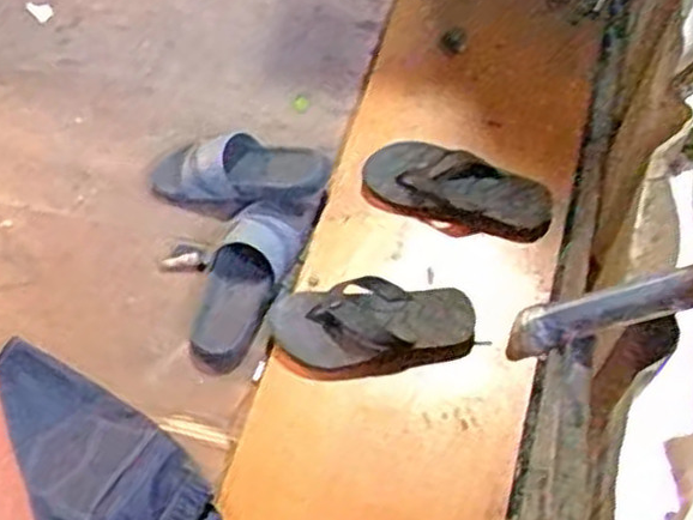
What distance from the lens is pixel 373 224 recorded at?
145.3 centimetres

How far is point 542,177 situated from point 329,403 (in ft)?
1.642

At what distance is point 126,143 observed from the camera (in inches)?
63.77

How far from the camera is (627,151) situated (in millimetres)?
1247

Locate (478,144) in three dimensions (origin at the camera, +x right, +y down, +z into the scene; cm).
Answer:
(22.6, -19.8, 159.8)

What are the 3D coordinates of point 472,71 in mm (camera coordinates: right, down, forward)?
(229, -342, 1697)

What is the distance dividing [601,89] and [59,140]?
3.077 ft

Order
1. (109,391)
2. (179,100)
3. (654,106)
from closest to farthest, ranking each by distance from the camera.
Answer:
(654,106), (109,391), (179,100)

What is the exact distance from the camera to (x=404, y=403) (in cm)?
129.6

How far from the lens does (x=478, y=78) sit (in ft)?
5.507

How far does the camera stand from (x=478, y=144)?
159.8 cm

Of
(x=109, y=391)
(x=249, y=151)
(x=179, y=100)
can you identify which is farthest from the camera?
(x=179, y=100)

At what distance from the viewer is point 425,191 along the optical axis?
1.451 metres

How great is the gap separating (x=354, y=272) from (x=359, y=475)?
12.62 inches

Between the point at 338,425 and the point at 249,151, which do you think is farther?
the point at 249,151

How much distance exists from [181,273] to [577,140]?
65.7cm

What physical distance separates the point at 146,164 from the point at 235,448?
0.544m

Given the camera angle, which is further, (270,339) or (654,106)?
(270,339)

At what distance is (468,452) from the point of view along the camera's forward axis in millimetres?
1259

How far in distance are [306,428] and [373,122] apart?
62.3 cm

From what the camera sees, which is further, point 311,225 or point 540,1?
point 540,1

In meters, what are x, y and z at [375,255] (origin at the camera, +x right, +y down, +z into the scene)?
(0.045, -0.006, 1.429)

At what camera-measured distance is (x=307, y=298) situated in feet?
4.446
